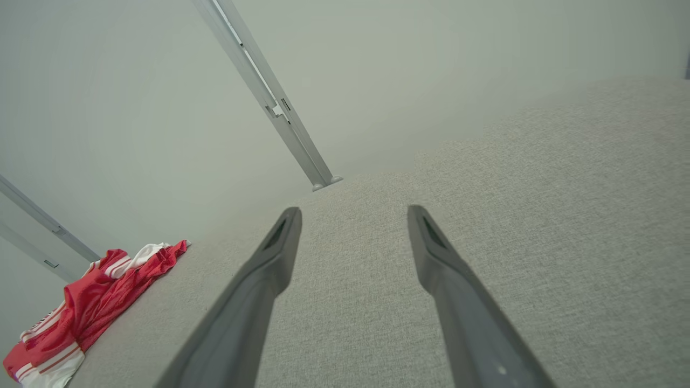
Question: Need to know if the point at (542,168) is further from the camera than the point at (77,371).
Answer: No.

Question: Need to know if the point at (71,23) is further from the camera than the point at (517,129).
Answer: Yes.

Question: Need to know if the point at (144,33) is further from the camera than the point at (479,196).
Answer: Yes.

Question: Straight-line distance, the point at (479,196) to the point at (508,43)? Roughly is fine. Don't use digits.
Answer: Five hundred ten millimetres.

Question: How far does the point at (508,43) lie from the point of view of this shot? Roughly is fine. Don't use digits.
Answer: Five hundred eighty-two millimetres.

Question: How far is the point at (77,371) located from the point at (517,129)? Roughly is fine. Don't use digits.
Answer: Seven hundred thirty-four millimetres.

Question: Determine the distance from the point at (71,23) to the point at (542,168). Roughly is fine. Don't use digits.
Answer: Nine hundred ninety-two millimetres.

